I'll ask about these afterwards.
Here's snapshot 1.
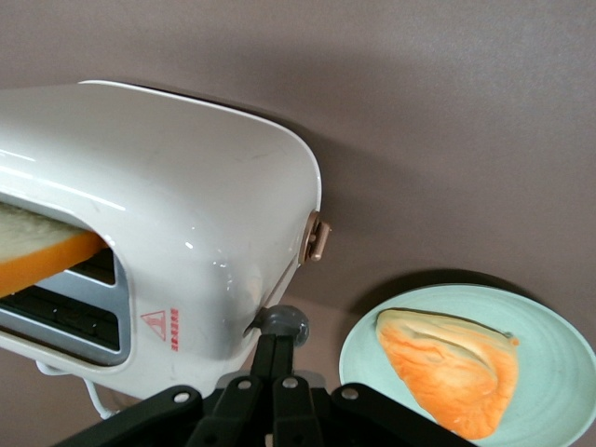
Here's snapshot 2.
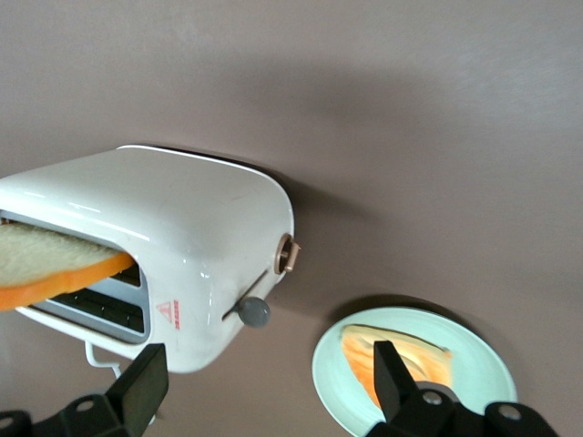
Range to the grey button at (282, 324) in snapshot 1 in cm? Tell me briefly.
The distance from the camera to the grey button at (282, 324) in snapshot 1 is 16.2 cm.

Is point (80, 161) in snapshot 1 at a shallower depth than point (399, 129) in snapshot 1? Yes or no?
yes

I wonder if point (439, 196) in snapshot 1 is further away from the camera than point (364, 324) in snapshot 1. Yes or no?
no

